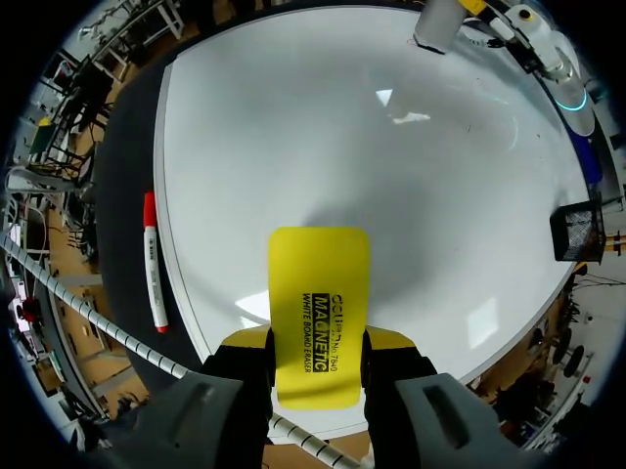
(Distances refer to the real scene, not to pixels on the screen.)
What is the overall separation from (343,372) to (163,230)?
19.6 cm

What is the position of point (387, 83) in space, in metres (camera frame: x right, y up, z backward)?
(0.074, 0.167, -0.165)

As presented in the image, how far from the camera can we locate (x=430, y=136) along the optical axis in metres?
0.161

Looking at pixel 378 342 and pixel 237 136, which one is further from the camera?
pixel 237 136

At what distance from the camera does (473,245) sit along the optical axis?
154 mm

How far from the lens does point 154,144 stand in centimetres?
16.9

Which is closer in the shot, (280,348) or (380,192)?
(280,348)

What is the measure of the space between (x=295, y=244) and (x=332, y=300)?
0.100ft

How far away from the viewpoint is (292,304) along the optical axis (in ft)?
0.294

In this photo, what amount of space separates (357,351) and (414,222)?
0.369 feet

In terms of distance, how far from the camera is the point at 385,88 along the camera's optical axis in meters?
0.165

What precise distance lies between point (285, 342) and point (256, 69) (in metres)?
0.264

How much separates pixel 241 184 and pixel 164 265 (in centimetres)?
11.4

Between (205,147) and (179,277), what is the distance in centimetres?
12.7

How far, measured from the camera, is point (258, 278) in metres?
0.156

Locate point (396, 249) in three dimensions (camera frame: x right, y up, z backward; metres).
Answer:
(0.062, -0.008, -0.155)

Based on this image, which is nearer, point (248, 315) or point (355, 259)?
point (355, 259)

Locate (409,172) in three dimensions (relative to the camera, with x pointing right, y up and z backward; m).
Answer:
(0.078, 0.057, -0.159)

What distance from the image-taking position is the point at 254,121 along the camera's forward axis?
16.5 cm

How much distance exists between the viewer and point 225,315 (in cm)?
15.5

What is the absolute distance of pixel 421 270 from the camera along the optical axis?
0.154 m
